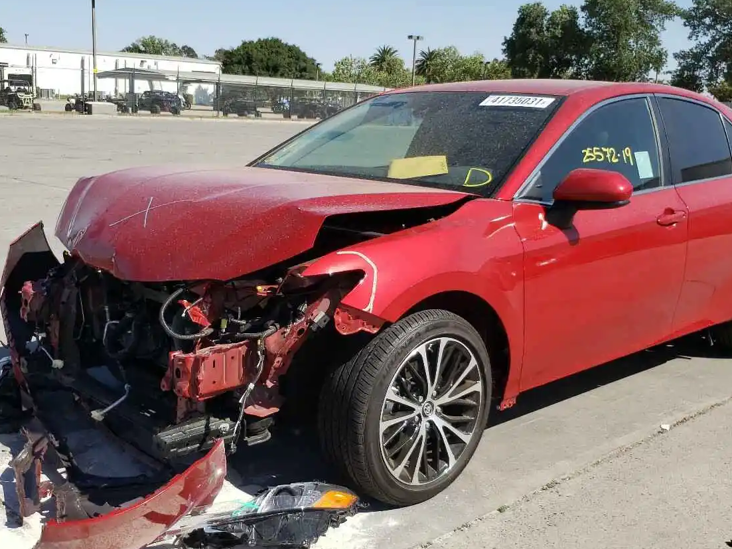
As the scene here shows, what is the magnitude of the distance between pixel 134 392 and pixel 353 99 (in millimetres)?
49240

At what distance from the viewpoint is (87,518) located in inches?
105

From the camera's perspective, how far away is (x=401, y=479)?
10.5ft

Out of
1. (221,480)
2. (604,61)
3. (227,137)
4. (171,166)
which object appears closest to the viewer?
(221,480)

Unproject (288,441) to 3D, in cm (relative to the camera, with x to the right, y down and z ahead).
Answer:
(-34, 74, 373)

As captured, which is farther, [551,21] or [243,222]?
[551,21]

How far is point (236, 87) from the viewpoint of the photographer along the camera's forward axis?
4752 centimetres

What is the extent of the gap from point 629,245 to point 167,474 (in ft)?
7.49

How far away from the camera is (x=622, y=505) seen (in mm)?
3387

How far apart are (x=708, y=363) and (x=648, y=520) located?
226cm

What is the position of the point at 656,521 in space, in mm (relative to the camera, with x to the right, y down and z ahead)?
(1116, 950, 3269)

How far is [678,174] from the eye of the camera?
4385 millimetres

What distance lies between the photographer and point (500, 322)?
3.47 m

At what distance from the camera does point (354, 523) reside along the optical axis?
3185 mm

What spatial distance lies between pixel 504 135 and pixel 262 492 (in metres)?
1.90

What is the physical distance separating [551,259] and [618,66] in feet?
247

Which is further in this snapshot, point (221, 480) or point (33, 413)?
point (33, 413)

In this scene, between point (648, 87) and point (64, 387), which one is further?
point (648, 87)

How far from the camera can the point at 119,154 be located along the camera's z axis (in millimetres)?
18127

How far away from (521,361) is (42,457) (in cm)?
194

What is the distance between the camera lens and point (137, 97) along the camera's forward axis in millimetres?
45565

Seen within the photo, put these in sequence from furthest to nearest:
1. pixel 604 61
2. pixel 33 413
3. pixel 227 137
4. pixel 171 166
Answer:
pixel 604 61, pixel 227 137, pixel 171 166, pixel 33 413

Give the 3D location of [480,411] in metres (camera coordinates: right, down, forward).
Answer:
(0.46, 0.56, 3.44)
